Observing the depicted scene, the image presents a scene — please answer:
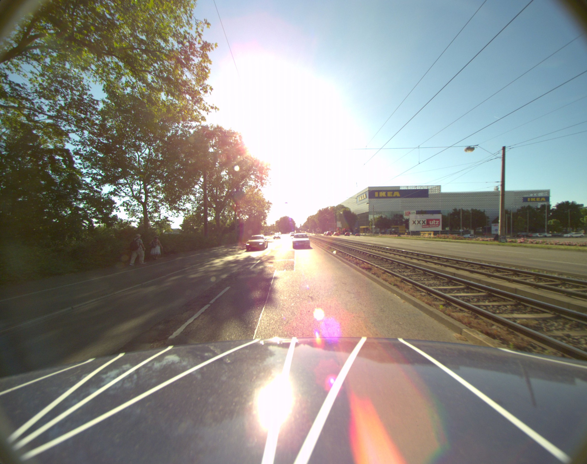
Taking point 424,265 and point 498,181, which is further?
point 498,181

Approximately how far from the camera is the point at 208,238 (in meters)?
23.4

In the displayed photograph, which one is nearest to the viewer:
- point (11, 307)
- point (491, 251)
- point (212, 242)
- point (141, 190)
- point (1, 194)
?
point (11, 307)

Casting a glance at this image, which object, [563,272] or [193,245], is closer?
[563,272]

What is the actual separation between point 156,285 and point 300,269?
554 cm

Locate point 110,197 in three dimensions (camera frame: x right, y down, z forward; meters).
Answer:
(-12.56, -2.52, 14.08)

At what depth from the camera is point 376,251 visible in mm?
16662

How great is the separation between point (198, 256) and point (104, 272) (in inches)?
253

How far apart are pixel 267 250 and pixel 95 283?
532 inches

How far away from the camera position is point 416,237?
136 feet

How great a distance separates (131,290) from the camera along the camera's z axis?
21.8 ft

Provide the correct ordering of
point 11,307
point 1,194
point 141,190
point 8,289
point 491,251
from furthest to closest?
point 491,251
point 141,190
point 1,194
point 8,289
point 11,307

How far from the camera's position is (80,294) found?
241 inches

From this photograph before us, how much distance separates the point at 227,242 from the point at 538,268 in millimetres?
29150

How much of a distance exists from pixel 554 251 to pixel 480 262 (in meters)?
13.5

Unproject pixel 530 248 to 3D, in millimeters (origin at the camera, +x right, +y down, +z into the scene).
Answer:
(22344, 1352, 19530)

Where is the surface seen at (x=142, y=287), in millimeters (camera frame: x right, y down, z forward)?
(-5215, 1808, 7068)

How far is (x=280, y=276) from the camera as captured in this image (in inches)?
308

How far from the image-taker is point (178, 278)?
8.49 m

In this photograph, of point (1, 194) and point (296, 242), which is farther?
point (296, 242)

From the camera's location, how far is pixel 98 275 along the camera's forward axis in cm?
889

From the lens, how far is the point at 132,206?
17.3 meters

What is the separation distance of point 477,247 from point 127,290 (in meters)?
26.9
